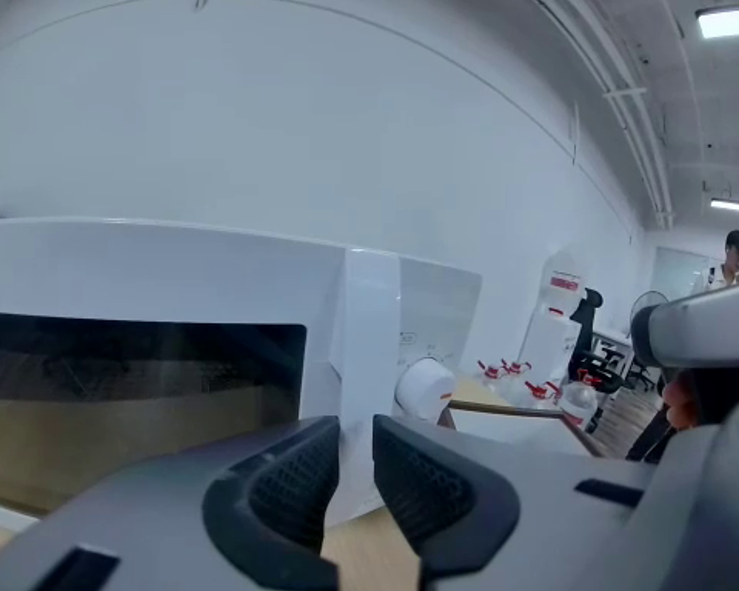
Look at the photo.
> Tell me the distance between the surface at column 421, row 160 and the surface at column 459, row 243. A rough figure will do.
47 cm
> Work out whether the surface at column 308, row 111 or the surface at column 459, row 243 is the more distant one.
the surface at column 459, row 243
> At what distance from the camera does the surface at column 322, row 146 appear? A rough figure will do.
86 cm
> Guess how far the surface at column 316, row 123 is from the lens. A rough figure will do.
82 cm
> does the surface at column 421, row 160 sit closer to the lens than the surface at column 491, row 342 does
(Y/N)
Y
> Estimate how far from the lens the surface at column 339, row 293 is. A rough figure will do.
11 cm
> How far is the surface at column 316, row 123 from the surface at column 322, row 146? A rough figure will do.
10 cm
